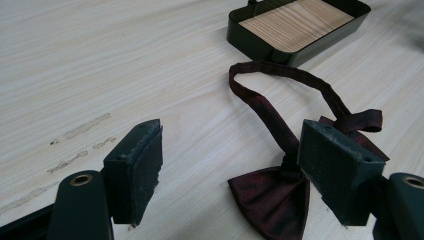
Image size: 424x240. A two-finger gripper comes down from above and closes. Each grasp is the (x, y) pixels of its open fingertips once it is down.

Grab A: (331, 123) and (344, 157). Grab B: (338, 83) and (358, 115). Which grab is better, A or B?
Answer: A

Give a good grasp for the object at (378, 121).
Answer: [[337, 121], [350, 161]]

